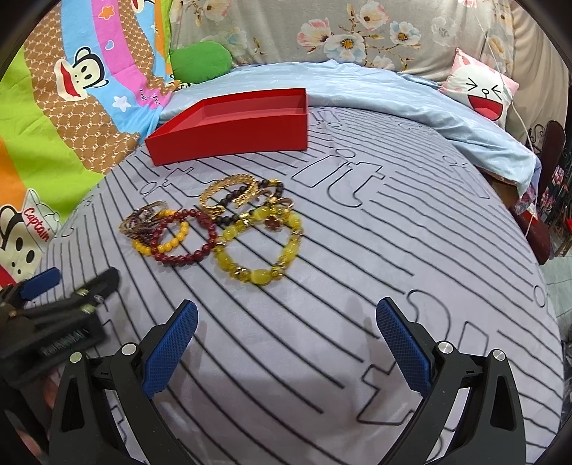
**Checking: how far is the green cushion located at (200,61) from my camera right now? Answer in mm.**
about 756 millimeters

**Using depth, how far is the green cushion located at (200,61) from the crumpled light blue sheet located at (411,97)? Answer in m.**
about 0.953 meters

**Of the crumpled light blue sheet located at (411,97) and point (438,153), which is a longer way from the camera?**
the crumpled light blue sheet located at (411,97)

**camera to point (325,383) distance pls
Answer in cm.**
about 10.1 centimeters

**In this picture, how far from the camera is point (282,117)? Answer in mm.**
about 238 millimeters

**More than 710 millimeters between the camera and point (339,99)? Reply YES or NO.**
NO

